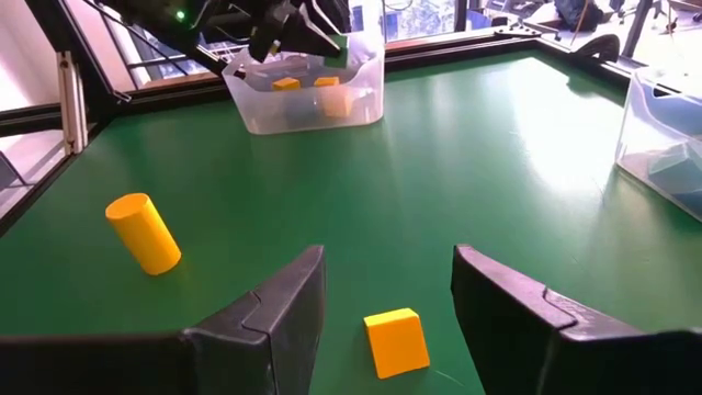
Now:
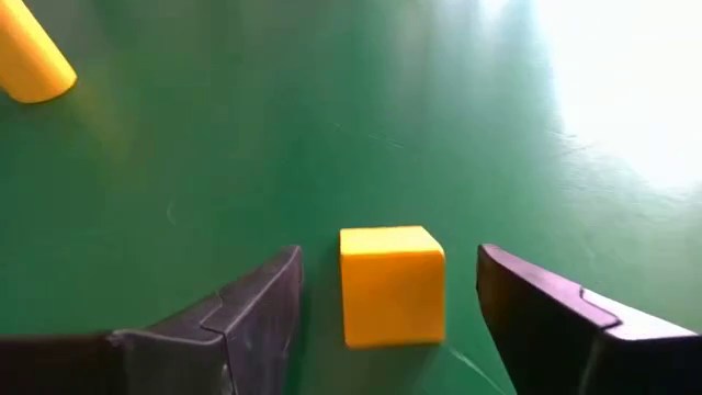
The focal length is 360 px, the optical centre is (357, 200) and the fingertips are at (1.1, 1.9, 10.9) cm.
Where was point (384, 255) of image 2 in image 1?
[391, 322]
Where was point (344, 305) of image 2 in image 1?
[374, 354]
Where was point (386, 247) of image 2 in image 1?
[391, 318]
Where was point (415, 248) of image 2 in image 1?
[404, 316]
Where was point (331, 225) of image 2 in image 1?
[358, 315]
